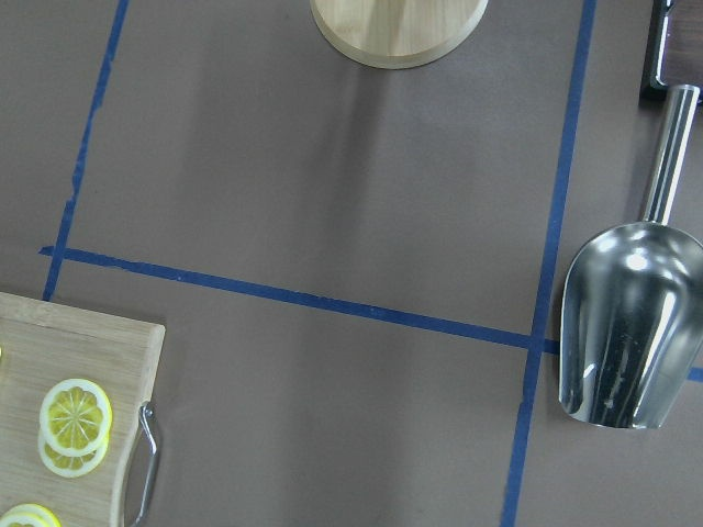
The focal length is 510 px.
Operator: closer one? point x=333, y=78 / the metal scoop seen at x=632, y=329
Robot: metal scoop seen at x=632, y=329
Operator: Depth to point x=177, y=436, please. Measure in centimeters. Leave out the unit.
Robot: 40.6
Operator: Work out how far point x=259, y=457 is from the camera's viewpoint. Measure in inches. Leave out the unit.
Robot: 15.6
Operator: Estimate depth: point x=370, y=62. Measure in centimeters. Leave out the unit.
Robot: 42.2
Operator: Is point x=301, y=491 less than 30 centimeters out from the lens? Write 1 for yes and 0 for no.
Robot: 0
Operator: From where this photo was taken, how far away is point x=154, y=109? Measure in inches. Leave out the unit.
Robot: 17.5
